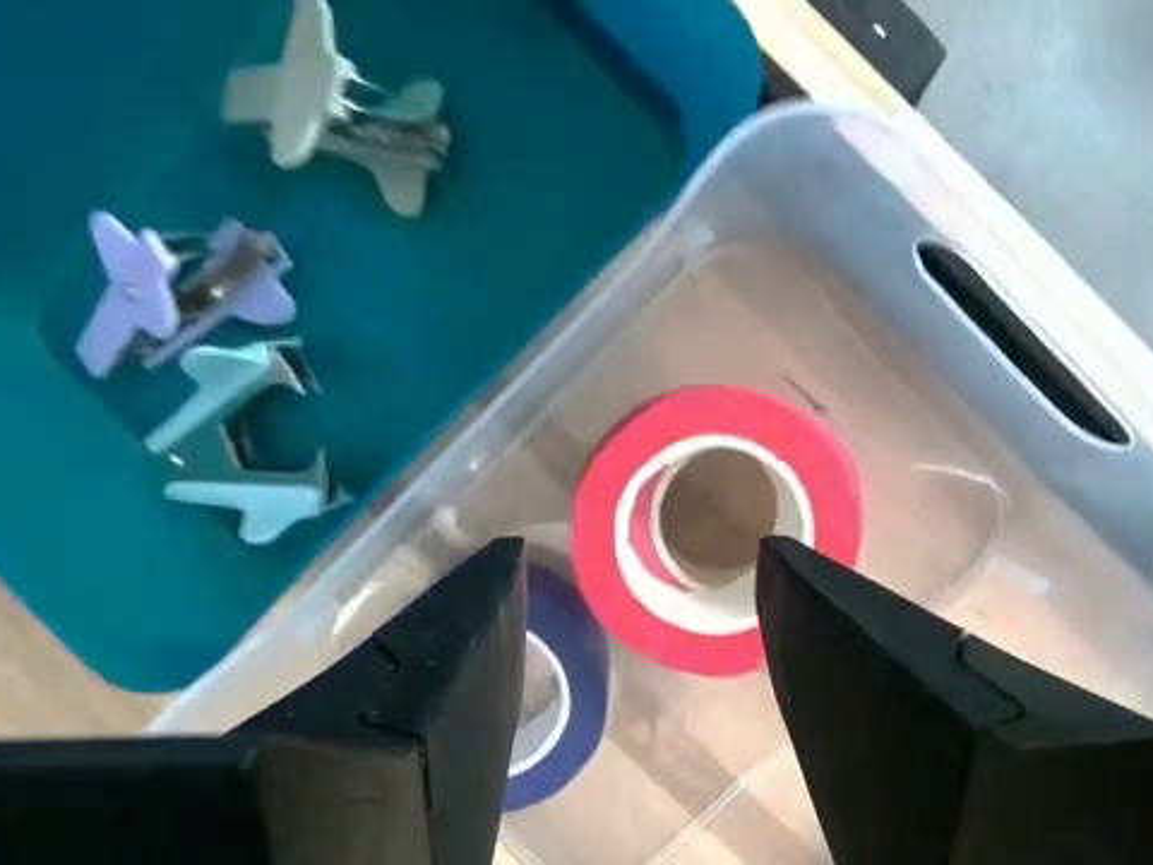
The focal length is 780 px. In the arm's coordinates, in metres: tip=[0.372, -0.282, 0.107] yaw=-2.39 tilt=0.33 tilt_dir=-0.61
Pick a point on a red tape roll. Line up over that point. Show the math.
Red tape roll: pixel (685, 623)
Going straight down, the gripper lands at: (647, 505)
Error right in the image ≈ 0.008 m
Error up in the image ≈ -0.027 m
Image right, in the arm's axes = (cos(yaw), sin(yaw)) = (cos(-2.39), sin(-2.39)) = (-0.731, -0.683)
Image up, in the arm's axes = (-sin(yaw), cos(yaw)) = (0.683, -0.731)
Move = error right × image right + error up × image up = 0.008 × (-0.731, -0.683) + (-0.027) × (0.683, -0.731) = (-0.024, 0.014) m
Goal = tip + move = (0.372, -0.282) + (-0.024, 0.014) = (0.348, -0.268) m
Distance to move = √((-0.024)² + 0.014²) = 0.028 m
Lined up to begin with (within 0.02 m)? 0.028 ≥ 0.02, so no
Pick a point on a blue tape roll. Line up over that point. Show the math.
Blue tape roll: pixel (556, 743)
Going straight down, the gripper lands at: (647, 505)
Error right in the image ≈ -0.022 m
Error up in the image ≈ -0.064 m
Image right, in the arm's axes = (cos(yaw), sin(yaw)) = (cos(-2.39), sin(-2.39)) = (-0.731, -0.683)
Image up, in the arm's axes = (-sin(yaw), cos(yaw)) = (0.683, -0.731)
Move = error right × image right + error up × image up = -0.022 × (-0.731, -0.683) + (-0.064) × (0.683, -0.731) = (-0.028, 0.062) m
Goal = tip + move = (0.372, -0.282) + (-0.028, 0.062) = (0.344, -0.220) m
Distance to move = √((-0.028)² + 0.062²) = 0.068 m
Lined up to begin with (within 0.02 m)? 0.068 ≥ 0.02, so no
